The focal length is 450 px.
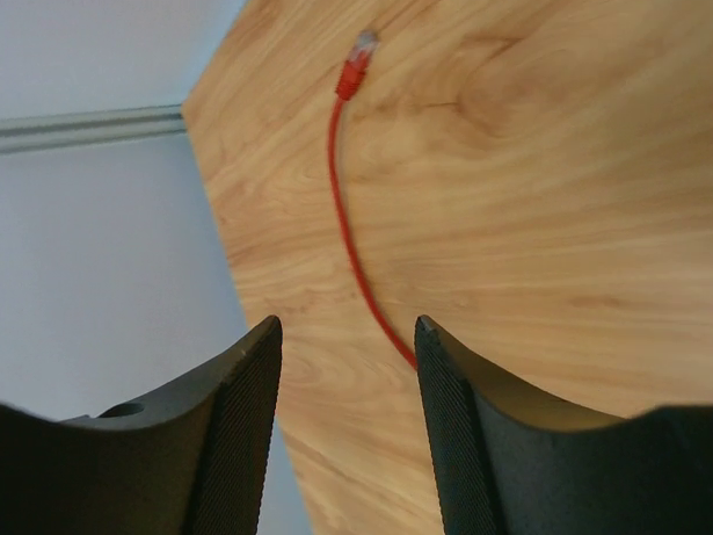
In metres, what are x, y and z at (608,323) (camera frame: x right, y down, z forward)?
(0.113, 0.025, 0.201)

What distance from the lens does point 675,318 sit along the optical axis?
0.178m

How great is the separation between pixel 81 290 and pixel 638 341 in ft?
1.888

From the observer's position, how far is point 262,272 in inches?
19.76

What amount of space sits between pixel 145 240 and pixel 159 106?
0.569 ft

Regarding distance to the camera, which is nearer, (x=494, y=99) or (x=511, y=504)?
(x=511, y=504)

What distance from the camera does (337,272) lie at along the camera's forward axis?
0.373 meters

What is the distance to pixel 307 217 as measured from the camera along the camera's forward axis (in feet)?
1.271

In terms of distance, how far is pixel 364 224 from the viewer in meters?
0.325

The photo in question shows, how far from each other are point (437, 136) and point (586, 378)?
14.6cm

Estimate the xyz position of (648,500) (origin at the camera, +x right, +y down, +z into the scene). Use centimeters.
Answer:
(2.5, 2.0, 3.9)

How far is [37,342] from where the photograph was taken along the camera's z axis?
0.514 metres

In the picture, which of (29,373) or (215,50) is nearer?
(215,50)

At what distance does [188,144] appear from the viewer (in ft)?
2.038

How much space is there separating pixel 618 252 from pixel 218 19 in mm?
389

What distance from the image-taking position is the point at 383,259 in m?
0.320

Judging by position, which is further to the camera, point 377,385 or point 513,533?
point 377,385

